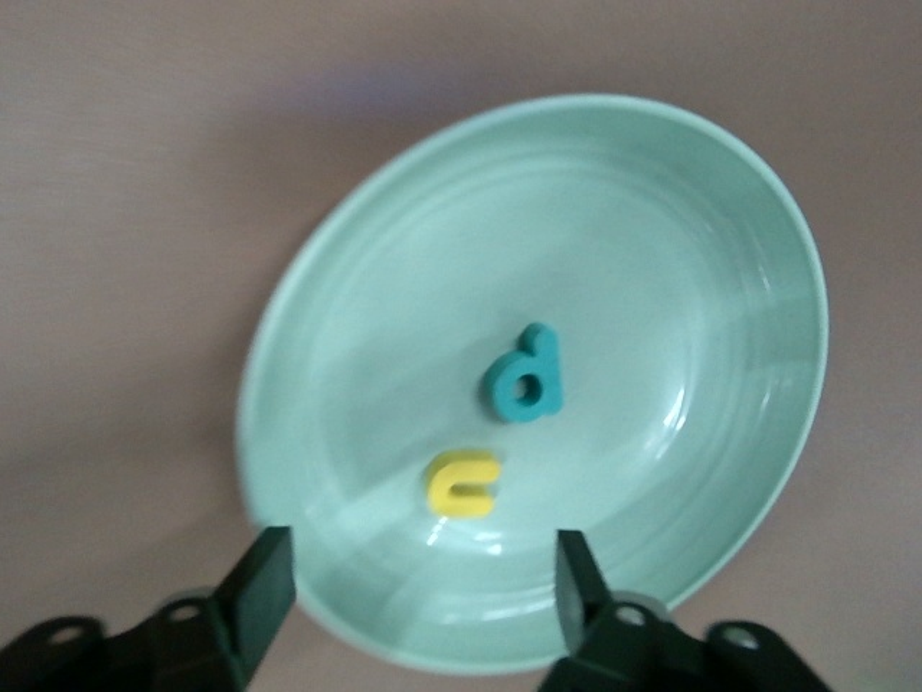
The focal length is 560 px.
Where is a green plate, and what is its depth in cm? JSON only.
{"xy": [615, 222], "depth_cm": 18.0}
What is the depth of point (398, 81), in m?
0.155
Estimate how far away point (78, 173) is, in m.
0.143
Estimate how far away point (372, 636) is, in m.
0.187
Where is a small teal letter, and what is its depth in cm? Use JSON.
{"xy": [523, 381], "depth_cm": 19.0}
